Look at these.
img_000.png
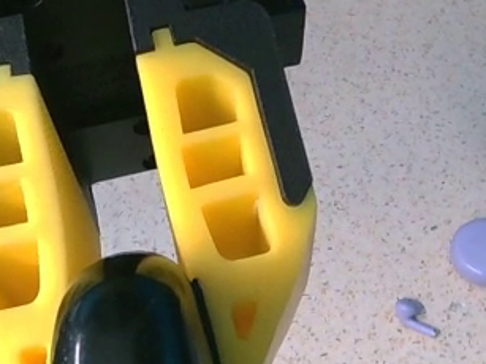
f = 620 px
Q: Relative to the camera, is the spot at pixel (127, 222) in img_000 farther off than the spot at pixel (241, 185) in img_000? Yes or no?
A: Yes
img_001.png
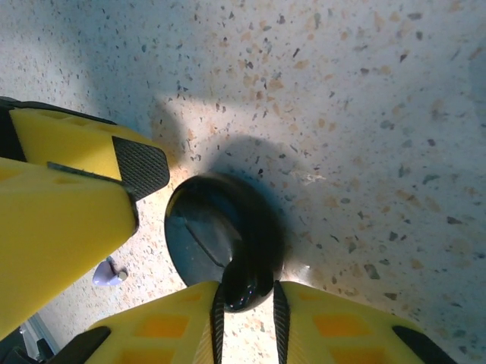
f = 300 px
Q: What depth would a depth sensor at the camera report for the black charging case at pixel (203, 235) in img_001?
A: 9.8 cm
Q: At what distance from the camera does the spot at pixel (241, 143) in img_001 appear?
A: 10.3 cm
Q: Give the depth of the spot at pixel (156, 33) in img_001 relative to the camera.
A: 11.8 cm
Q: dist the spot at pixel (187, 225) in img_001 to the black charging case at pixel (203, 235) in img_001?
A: 0.8 cm
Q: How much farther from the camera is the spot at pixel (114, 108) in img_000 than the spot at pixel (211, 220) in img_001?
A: 5.2 cm
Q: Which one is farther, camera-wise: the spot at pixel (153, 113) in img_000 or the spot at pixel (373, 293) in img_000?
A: The spot at pixel (373, 293) in img_000
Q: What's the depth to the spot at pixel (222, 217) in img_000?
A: 10.7 cm
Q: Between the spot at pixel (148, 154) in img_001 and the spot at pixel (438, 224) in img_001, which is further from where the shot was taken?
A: The spot at pixel (148, 154) in img_001
